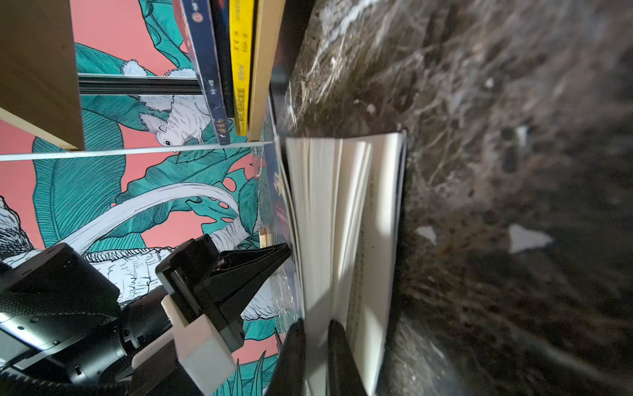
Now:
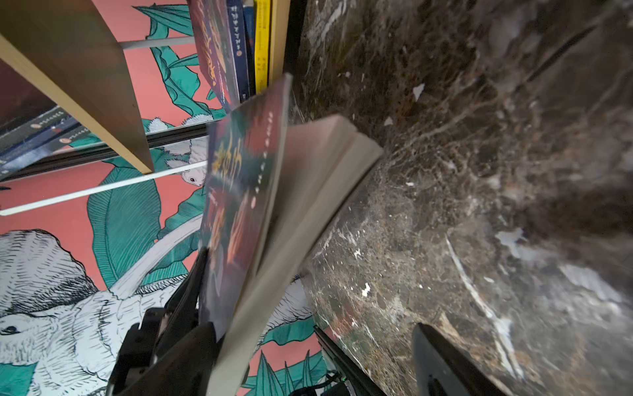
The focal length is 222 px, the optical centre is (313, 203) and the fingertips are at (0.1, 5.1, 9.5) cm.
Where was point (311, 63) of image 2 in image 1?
[318, 61]
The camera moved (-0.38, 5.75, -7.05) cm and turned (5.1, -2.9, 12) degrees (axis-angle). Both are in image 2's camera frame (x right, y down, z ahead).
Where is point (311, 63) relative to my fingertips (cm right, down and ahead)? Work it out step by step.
Match in image 1: (318, 61)
Lens distortion: small, but non-square pixels can throw off triangulation
Depth ~ 21.9 cm
Right of the camera ~ -0.2 cm
Down from the camera ~ -12.9 cm
Offset = (right, down, depth) - fingertips = (-0.2, -12.9, 21.9) - (0.1, 5.1, 9.5) = (-0.3, -18.0, 12.4) cm
Would closing now pinch that exact spot? no
